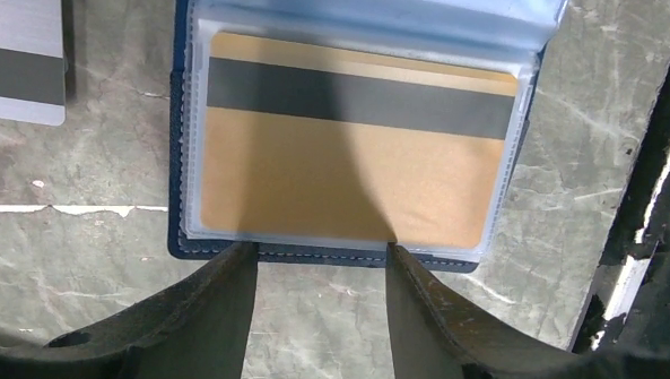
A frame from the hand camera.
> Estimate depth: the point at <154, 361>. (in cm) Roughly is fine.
Roughly 7 centimeters.
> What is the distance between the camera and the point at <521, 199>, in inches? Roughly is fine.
Roughly 7 inches.
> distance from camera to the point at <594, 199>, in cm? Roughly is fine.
Roughly 17 centimeters.
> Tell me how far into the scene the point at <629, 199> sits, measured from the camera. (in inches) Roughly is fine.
Roughly 7 inches.
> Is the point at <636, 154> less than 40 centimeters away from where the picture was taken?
Yes.
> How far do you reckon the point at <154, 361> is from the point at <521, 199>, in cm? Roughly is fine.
Roughly 13 centimeters.
